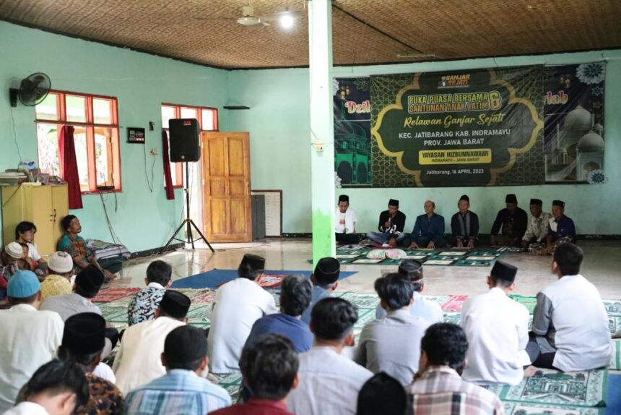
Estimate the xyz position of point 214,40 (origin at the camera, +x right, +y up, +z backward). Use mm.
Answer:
(-1313, 2267, -10047)

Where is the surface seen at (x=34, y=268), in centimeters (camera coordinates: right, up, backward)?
(-289, -64, -773)

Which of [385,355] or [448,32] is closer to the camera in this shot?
[385,355]

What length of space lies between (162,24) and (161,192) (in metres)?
3.07

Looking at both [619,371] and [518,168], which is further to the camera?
[518,168]

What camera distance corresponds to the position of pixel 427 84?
39.4ft

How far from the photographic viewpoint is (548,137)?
11.5 metres

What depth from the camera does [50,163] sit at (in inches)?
356

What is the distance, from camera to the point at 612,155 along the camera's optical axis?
37.0ft

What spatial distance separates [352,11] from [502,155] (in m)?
4.56

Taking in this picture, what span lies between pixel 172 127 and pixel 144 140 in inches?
18.1

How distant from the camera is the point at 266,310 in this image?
4.61 m

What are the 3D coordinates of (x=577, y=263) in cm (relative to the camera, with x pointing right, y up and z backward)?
(160, -34, -442)

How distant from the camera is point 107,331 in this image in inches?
194

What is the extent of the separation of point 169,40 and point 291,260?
11.1 ft

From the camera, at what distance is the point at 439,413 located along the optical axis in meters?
2.49

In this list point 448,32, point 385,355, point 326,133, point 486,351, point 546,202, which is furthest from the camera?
point 546,202

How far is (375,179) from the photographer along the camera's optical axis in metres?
12.4

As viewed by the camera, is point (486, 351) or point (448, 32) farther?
point (448, 32)

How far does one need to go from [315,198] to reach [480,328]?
376 centimetres

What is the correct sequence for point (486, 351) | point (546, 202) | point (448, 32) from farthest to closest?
point (546, 202) > point (448, 32) > point (486, 351)

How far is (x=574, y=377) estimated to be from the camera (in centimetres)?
444

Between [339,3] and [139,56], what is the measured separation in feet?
12.5
